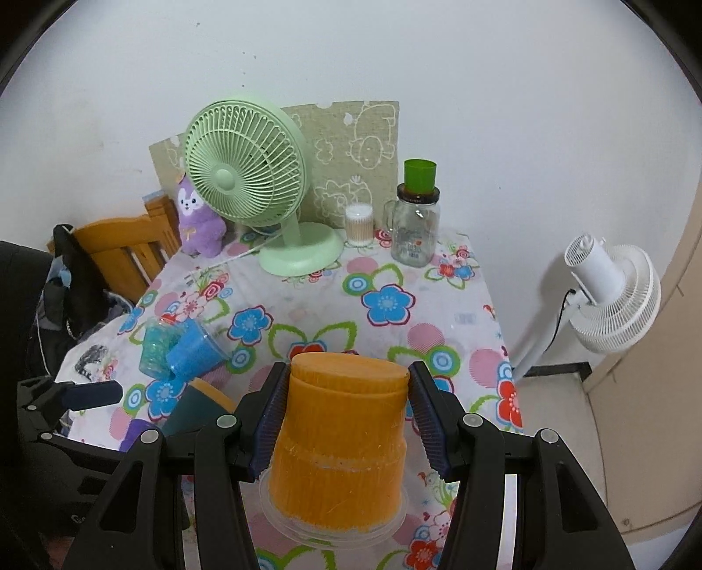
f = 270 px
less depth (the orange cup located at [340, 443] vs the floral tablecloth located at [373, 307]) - the orange cup
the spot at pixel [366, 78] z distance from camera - 36.9 cm
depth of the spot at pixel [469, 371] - 32.8 cm
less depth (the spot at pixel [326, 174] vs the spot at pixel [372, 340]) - the spot at pixel [372, 340]
